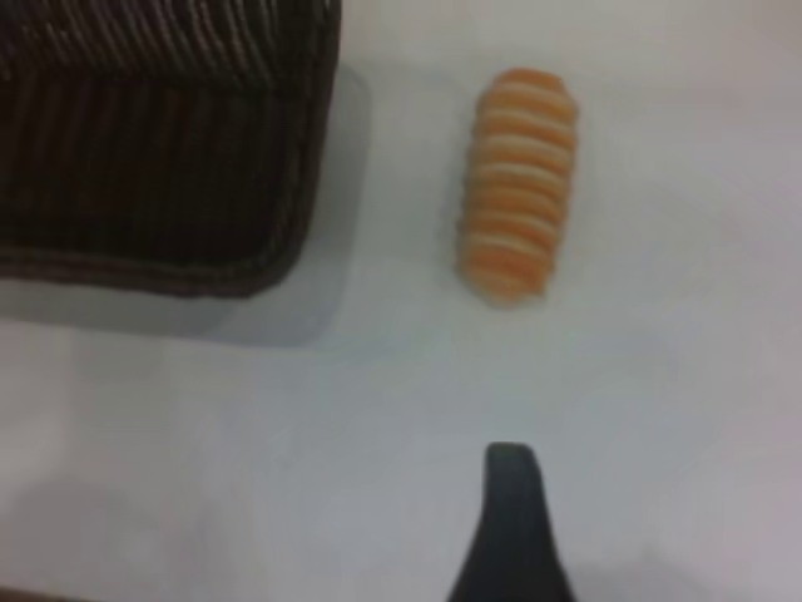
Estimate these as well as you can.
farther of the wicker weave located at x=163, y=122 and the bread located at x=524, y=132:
wicker weave
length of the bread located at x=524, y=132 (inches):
5.6
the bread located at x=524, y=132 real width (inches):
2.3
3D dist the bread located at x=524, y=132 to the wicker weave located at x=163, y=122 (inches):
9.4
